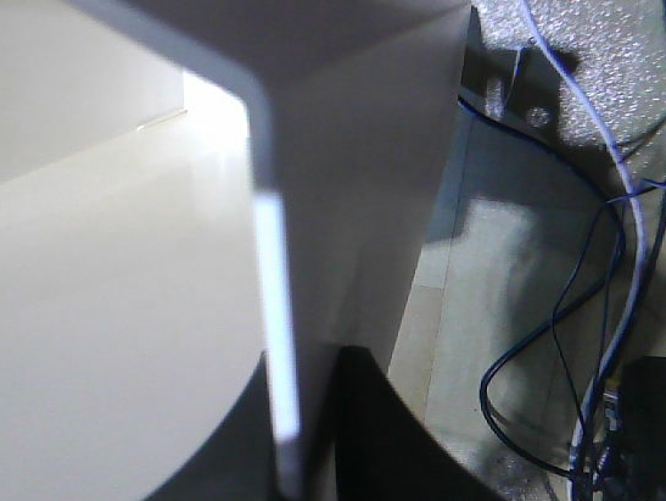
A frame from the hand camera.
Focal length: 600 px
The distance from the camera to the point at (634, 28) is 54.6 cm.
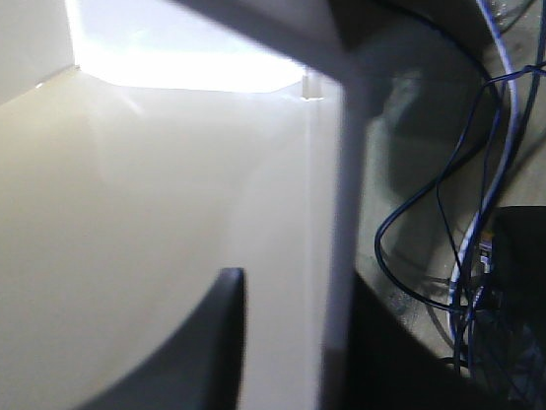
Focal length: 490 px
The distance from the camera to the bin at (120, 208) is 31.6 cm.
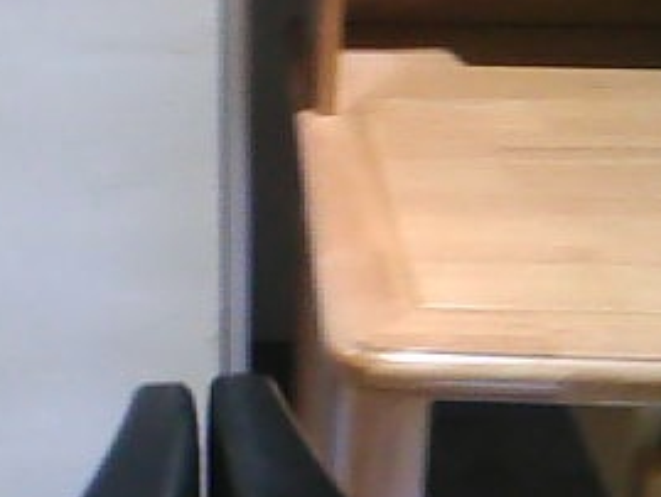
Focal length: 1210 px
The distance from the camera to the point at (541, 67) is 92.7 cm.
